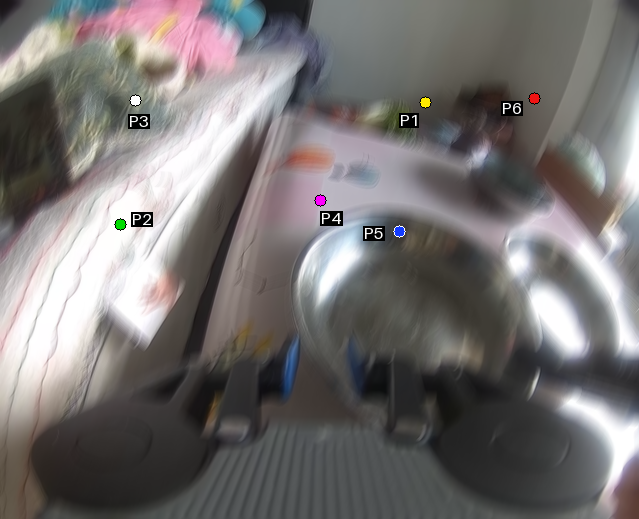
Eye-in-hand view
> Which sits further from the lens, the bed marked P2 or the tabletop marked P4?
The tabletop
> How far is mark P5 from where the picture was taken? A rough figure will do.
Approx. 10 inches
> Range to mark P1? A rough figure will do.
Approx. 65 inches
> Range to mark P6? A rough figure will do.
Approx. 46 inches
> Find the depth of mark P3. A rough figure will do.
Approx. 10 inches
